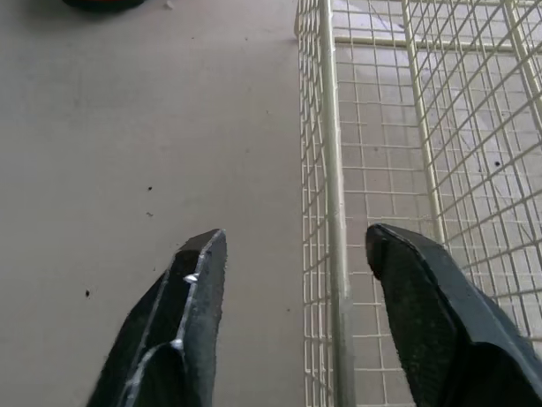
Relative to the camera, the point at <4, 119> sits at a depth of 19.3 centimetres.
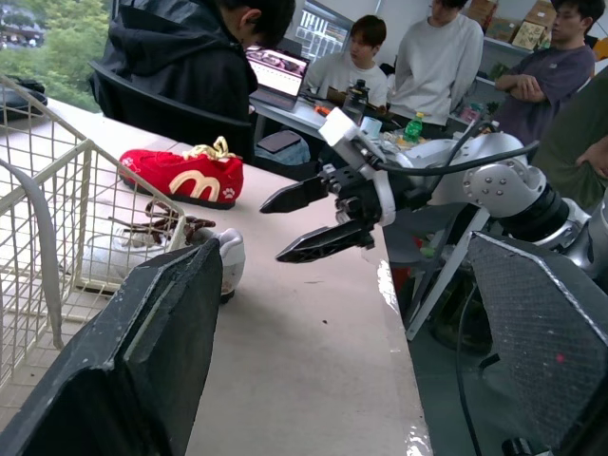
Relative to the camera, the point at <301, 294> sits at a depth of 40.9 centimetres.
